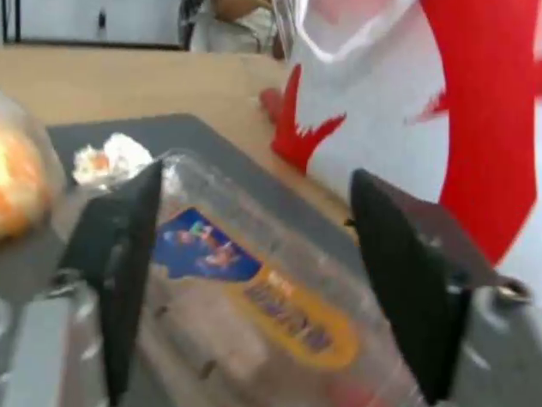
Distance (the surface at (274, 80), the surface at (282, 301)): 0.518 meters.
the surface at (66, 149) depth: 0.357 meters.
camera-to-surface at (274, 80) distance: 0.751 meters.
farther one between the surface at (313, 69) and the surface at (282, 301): The surface at (313, 69).
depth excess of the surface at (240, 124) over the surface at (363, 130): 0.178 meters.
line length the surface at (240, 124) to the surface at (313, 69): 0.163 meters.
